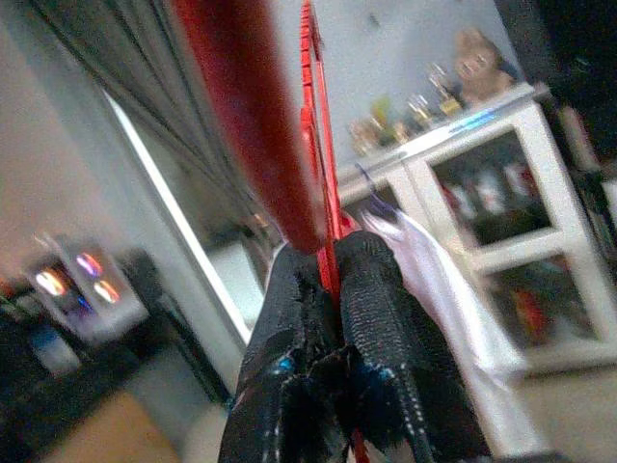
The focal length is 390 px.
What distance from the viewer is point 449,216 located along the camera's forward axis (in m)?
1.082

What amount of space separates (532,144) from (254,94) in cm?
107.8

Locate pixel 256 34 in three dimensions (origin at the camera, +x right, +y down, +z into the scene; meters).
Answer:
(-0.007, -0.024, 0.049)

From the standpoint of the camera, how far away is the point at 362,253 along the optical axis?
82 mm

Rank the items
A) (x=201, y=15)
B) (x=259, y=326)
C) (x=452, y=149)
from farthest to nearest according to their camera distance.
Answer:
(x=452, y=149) → (x=259, y=326) → (x=201, y=15)

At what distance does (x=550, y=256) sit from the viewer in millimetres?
1046

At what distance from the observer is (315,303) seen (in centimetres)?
6.7

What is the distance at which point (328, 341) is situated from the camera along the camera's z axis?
6.3 centimetres

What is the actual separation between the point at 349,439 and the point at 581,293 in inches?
48.04

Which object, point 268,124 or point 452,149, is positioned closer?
point 268,124

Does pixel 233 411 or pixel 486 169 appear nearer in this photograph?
pixel 233 411

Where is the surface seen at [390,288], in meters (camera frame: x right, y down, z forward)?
(0.014, 0.011, 0.069)

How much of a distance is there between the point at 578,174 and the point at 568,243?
18.0cm

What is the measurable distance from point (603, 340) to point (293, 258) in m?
1.304

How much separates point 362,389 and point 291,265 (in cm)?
2.7

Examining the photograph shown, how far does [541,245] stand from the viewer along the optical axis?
103.5cm

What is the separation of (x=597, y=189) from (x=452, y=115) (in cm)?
55.2

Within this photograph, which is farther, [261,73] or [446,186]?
[446,186]

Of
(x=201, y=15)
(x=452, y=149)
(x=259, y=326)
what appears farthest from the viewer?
(x=452, y=149)

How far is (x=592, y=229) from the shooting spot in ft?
3.238

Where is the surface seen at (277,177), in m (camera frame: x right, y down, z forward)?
(-0.006, -0.009, 0.066)

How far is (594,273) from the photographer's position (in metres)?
1.008

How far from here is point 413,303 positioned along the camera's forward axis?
68 millimetres
